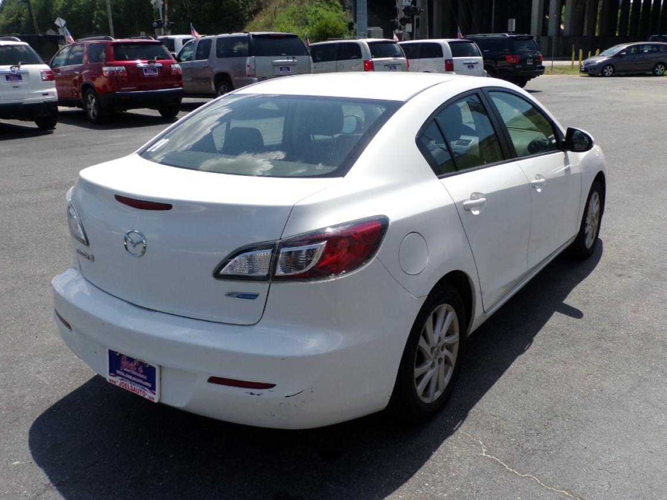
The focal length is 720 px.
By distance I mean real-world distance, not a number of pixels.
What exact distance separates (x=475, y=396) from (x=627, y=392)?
0.83m

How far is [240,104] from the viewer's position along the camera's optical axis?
4.03 metres

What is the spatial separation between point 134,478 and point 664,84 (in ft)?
94.3

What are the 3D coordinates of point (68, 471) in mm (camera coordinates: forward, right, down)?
(3219, -1165, 975)

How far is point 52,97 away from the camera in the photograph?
47.5ft

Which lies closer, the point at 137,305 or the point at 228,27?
the point at 137,305

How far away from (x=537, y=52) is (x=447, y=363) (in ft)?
77.9

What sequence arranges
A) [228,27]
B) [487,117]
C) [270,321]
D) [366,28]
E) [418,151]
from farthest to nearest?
[228,27]
[366,28]
[487,117]
[418,151]
[270,321]

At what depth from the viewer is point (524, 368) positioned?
411 cm

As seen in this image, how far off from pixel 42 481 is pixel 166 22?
4498 cm

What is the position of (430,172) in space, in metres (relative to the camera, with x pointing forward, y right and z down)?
(3.48, 0.47, -0.38)

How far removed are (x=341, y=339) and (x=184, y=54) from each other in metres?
18.8

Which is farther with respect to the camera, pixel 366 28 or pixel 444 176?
pixel 366 28

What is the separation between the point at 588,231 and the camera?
19.1 feet

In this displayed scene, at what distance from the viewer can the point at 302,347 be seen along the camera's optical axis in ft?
9.03

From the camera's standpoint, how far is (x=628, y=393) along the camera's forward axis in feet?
12.5

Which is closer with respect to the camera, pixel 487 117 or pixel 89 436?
pixel 89 436

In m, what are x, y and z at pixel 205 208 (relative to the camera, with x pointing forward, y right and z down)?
(2.89, -0.51, -0.17)

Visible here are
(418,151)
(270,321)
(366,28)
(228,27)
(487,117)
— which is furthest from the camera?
(228,27)

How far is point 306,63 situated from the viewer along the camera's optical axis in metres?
18.1

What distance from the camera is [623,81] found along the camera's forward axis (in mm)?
30023

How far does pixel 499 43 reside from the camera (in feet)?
83.0

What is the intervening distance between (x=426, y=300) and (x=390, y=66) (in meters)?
17.8
